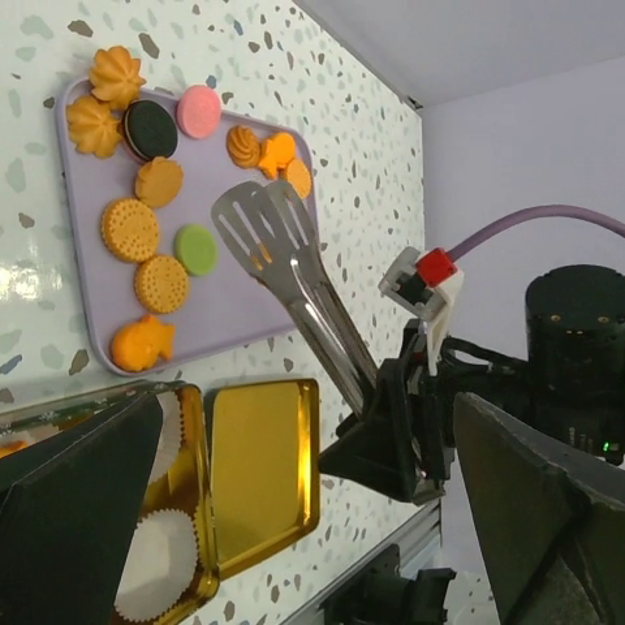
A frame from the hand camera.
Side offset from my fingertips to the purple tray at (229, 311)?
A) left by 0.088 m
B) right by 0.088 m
A
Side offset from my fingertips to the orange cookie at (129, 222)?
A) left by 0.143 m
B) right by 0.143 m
A
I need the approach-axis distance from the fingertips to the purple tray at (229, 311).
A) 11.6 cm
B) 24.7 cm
B
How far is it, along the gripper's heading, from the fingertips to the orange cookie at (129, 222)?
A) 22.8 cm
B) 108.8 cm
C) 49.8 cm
A
